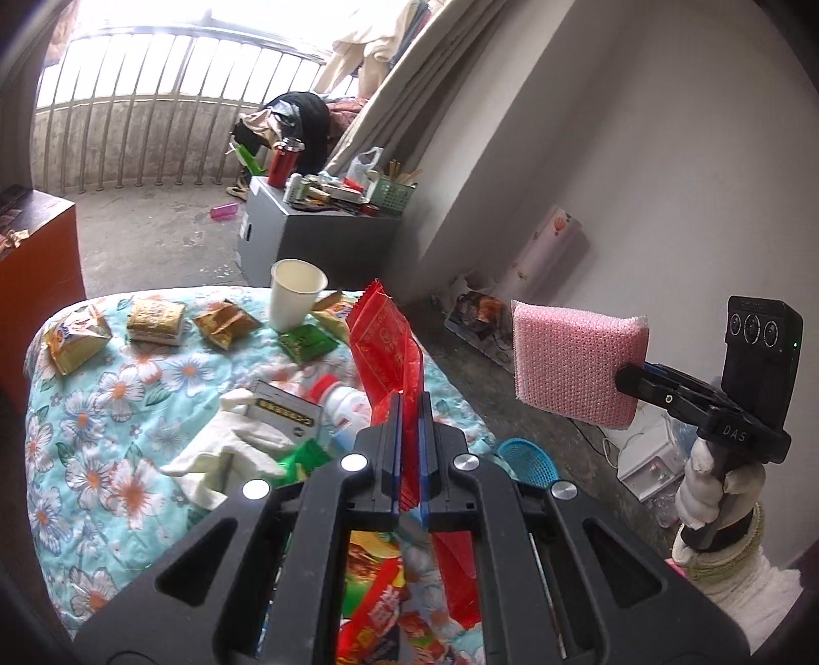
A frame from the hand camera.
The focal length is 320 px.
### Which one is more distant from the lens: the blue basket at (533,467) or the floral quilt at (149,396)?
The blue basket.

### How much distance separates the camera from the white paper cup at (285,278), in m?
Roughly 0.380 m.

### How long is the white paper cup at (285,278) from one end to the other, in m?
Roughly 0.089 m.

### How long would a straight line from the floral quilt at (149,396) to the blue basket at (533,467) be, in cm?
Roughly 99.6 cm.

